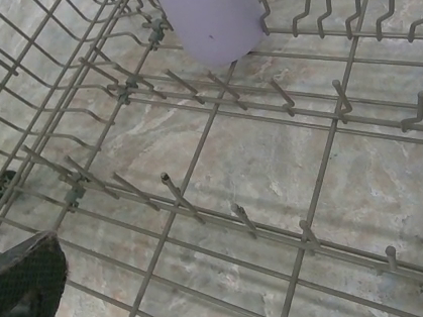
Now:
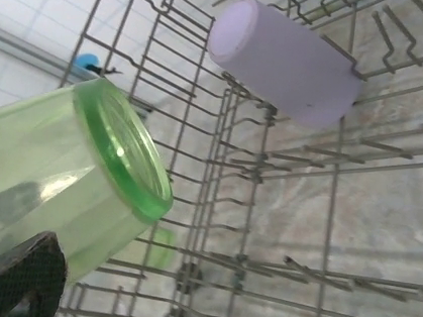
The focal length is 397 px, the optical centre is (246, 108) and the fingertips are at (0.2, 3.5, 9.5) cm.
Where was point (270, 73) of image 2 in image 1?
out of view
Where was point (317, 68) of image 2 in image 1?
[236, 1]
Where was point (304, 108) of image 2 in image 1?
[205, 38]
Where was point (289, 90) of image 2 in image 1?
[200, 13]
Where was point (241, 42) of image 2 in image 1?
out of view
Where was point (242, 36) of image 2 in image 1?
out of view
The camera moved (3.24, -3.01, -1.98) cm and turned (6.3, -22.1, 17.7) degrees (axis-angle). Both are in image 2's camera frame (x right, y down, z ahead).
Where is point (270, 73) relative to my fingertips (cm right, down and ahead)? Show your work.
In image 1: out of view, so can't triangulate
Estimated depth ≈ 32.4 cm
Right of the camera = (x - centre x) × depth / focal length = (270 - 246) × 32.4 / 397 = 2.0 cm
Down from the camera = (y - centre y) × depth / focal length = (73 - 108) × 32.4 / 397 = -2.9 cm
From the fingertips = (right, down, depth) - fingertips = (2.0, -2.9, 32.4) - (0.2, 3.5, 9.5) = (1.8, -6.4, 22.9) cm
Between the fingers? no
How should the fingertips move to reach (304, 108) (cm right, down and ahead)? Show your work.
In image 1: (205, 38)
Lens distortion: small
Without the rotation = (205, 38) rotated by (-6.3, 22.1, -17.7) degrees = (345, 73)
Shift in x = 345 - 304 = 41 px
Pixels from centre = 345 - 246 = 99 px
Depth = (focal length × move right - pixels from centre × move ahead) / shift = (397 × 3.24 - 99 × (-1.98)) / 41 = (1286.28 - (-196.02)) / 41 = 1482.3 / 41 = 36.2 cm
Right of the camera = (x - centre x) × depth / focal length = (304 - 246) × 36.2 / 397 = 5.3 cm
Down from the camera = (y - centre y) × depth / focal length = (108 - 108) × 36.2 / 397 = 0.0 cm
From the fingertips = (right, down, depth) - fingertips = (5.3, 0.0, 36.2) - (0.2, 3.5, 9.5) = (5.1, -3.5, 26.7) cm
Between the fingers? no
